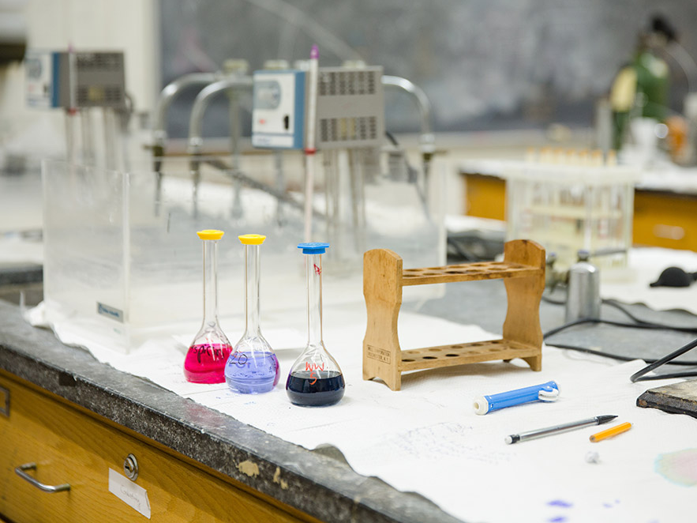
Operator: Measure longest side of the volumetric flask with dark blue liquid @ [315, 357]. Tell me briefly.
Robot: Around 0.17 m long.
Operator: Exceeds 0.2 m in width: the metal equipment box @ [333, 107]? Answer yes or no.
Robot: no
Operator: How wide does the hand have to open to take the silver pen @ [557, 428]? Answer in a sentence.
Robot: I'd estimate 0.01 m.
